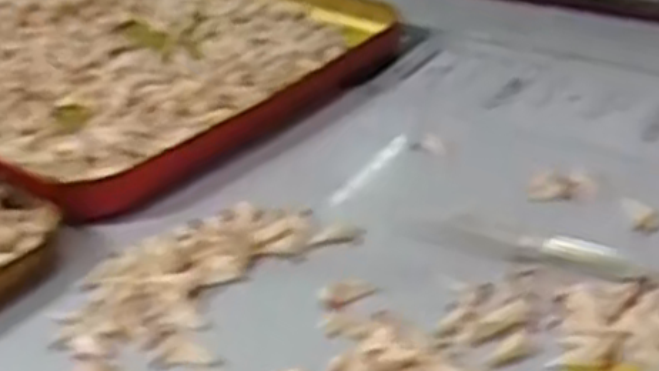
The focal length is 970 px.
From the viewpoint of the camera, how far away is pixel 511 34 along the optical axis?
46.0cm

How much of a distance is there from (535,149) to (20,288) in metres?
0.190

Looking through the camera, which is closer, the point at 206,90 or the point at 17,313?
the point at 17,313

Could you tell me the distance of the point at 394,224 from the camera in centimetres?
32.7

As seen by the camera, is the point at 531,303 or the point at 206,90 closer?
the point at 531,303

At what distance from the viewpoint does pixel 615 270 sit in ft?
0.954

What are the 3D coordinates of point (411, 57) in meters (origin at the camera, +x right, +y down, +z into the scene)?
(0.038, -0.059, 0.442)

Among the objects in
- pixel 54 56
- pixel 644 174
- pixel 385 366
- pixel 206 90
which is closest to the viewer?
pixel 385 366

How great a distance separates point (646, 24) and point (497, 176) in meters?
0.149

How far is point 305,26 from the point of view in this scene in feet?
1.509

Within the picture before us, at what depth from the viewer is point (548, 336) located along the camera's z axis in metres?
0.275

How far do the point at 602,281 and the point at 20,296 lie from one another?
17.6cm

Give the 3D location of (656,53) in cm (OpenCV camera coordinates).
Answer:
(14.4, -5.8, 42.7)

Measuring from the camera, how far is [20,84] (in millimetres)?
411

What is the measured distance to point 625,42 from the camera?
0.439 metres

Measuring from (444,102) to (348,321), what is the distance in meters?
0.149

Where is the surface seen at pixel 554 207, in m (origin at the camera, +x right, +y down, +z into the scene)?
(0.077, 0.008, 0.334)

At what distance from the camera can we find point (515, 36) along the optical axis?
459mm

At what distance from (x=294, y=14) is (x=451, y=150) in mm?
143

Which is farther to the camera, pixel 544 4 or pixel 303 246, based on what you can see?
pixel 544 4

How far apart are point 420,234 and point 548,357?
67mm

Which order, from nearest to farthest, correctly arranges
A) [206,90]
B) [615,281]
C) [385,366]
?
[385,366]
[615,281]
[206,90]

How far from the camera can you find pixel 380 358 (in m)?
0.263
